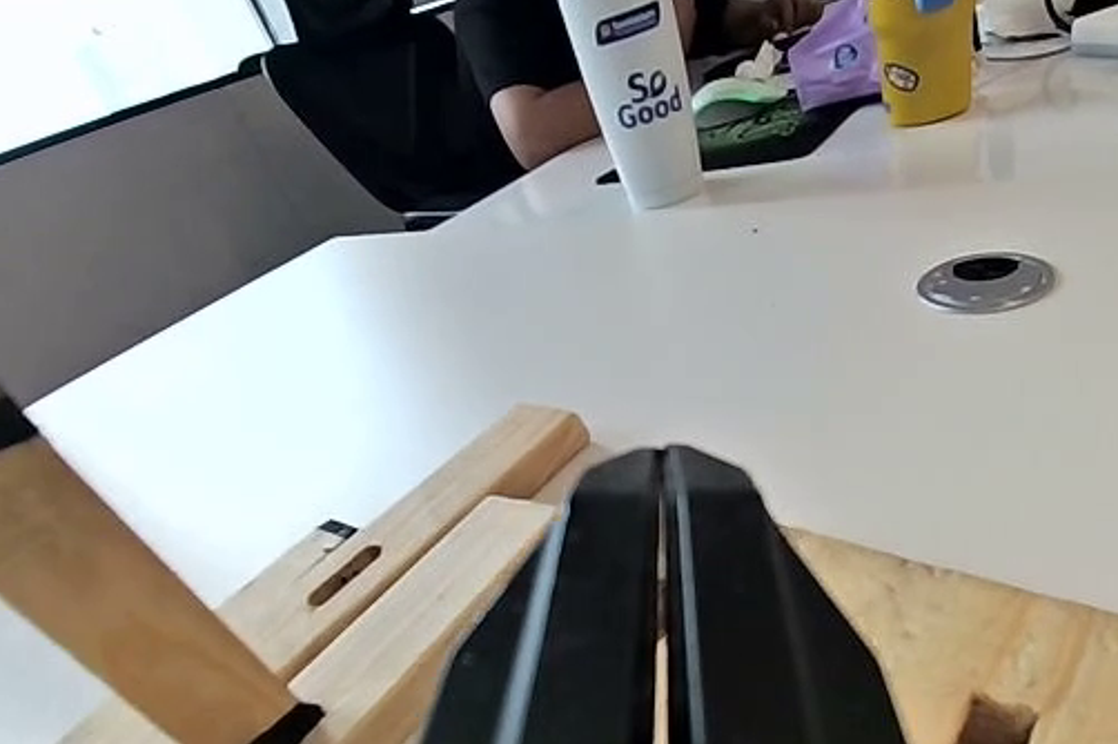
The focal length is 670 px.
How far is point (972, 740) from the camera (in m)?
0.132
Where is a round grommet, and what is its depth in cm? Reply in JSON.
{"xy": [992, 281], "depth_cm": 29.1}
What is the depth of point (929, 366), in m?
0.257
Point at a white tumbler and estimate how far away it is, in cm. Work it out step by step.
Location: (620, 18)
Edges: (592, 102), (686, 73)
Size in pixels = √((686 - 592)² + (102 - 73)²) = 98 px
Physical size ≈ 7.3 cm
Depth = focal length × physical size / size in pixels = 670 × 7.3 / 98 = 49.9 cm
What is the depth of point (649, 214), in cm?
51.5
